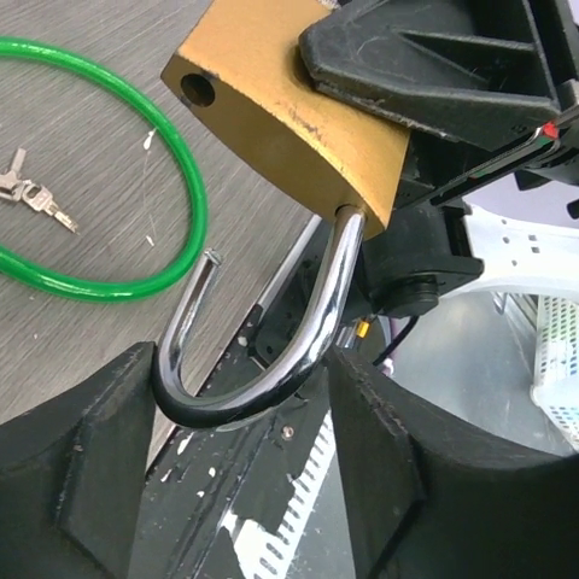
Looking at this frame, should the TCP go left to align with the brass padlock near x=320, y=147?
No.

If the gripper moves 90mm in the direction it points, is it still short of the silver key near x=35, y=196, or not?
Yes.

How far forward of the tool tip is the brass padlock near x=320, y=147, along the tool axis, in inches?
Approximately 0.9in.

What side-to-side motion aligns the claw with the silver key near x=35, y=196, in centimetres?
Left: 13.4cm.

